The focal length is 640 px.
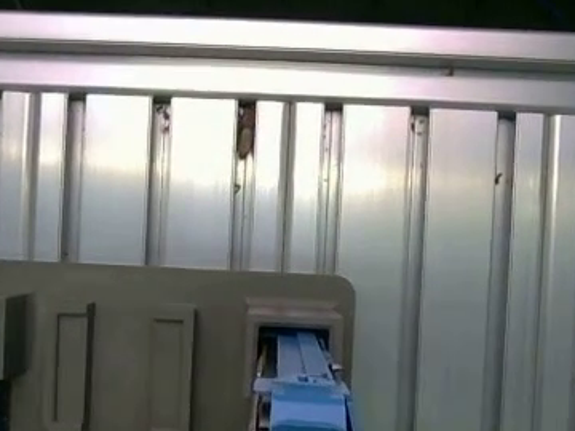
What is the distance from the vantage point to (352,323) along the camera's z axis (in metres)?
0.288

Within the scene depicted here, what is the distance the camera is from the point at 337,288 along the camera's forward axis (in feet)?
0.943

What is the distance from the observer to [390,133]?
299 mm

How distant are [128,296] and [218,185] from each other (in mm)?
65

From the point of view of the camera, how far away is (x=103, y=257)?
292mm

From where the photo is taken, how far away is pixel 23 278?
0.281 meters

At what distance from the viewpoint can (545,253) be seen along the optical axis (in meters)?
0.299

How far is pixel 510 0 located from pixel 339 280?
1.029 metres

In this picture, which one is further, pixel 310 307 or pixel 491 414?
pixel 491 414

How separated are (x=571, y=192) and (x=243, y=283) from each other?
0.515ft

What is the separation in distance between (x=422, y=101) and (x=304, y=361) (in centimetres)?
15.2

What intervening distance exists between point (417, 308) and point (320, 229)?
0.059 meters

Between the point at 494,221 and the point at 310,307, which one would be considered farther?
the point at 494,221

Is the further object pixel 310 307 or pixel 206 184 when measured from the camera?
pixel 206 184

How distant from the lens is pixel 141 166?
0.968 feet

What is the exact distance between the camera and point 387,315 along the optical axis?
29.4cm

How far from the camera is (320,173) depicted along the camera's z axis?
0.978 ft

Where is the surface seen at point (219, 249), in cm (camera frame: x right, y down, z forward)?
(-3.2, 1.6, 29.3)

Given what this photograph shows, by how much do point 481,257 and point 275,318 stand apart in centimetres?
10.8

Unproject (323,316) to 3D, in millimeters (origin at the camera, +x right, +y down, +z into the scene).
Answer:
(14, 40, 251)

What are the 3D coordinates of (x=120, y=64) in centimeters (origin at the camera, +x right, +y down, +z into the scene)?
(-7.8, -7.1, 29.7)
